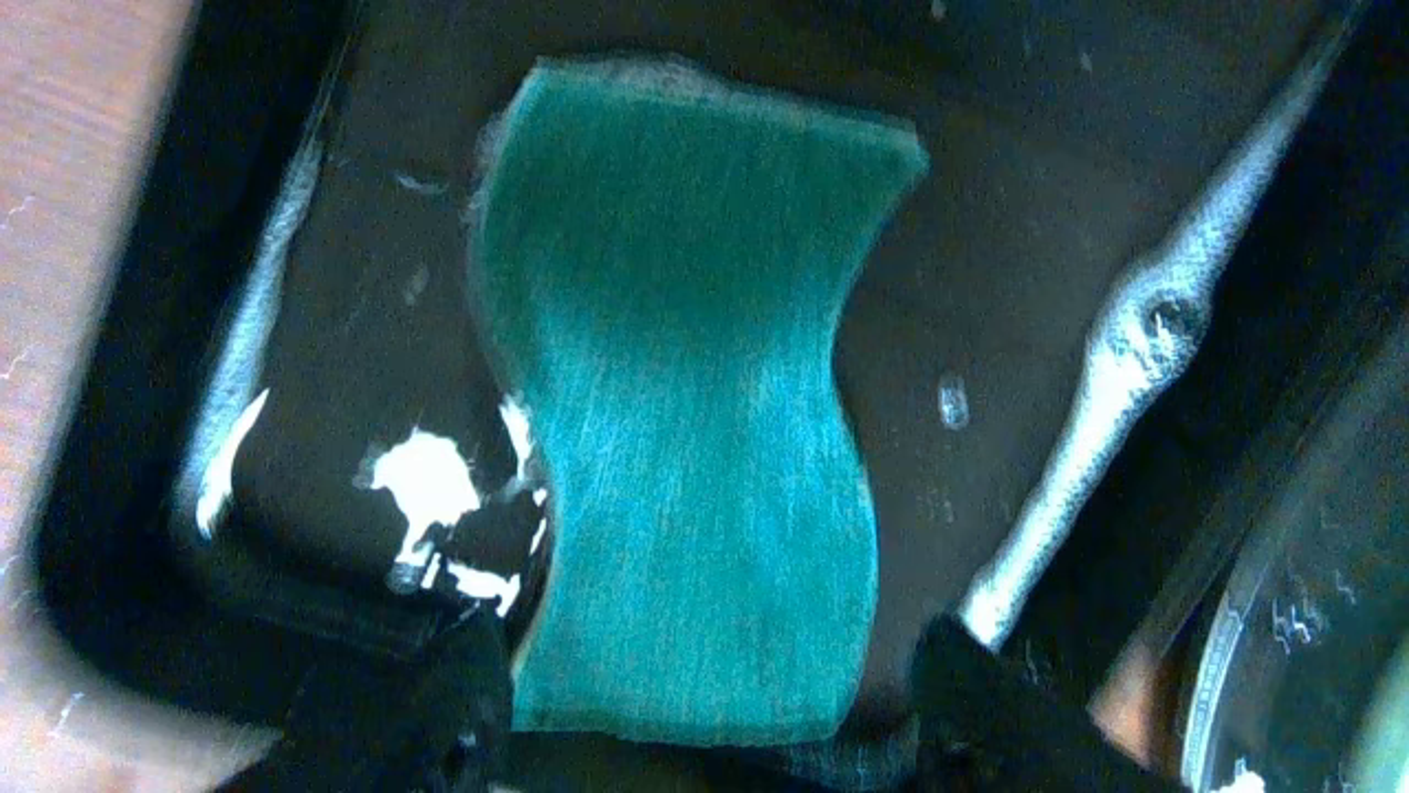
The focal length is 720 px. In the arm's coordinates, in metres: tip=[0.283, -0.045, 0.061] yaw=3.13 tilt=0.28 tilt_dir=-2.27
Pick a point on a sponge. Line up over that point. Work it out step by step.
Sponge: pixel (721, 617)
Where the gripper would land: (664, 517)
Offset right in the picture ≈ 0.011 m
Offset up in the picture ≈ -0.021 m
Picture right, in the arm's axes = (cos(yaw), sin(yaw)) = (cos(3.13), sin(3.13)) = (-1.000, 0.012)
Picture up, in the arm's axes = (-sin(yaw), cos(yaw)) = (-0.012, -1.000)
Move = offset right · picture right + offset up · picture up = 0.011 · (-1.000, 0.012) + (-0.021) · (-0.012, -1.000) = (-0.011, 0.021) m
New position = tip + move = (0.283, -0.045) + (-0.011, 0.021) = (0.272, -0.024) m
Distance to move = √((-0.011)² + 0.021²) = 0.024 m
Lined up already (within 0.02 m)? 0.024 ≥ 0.02, so no
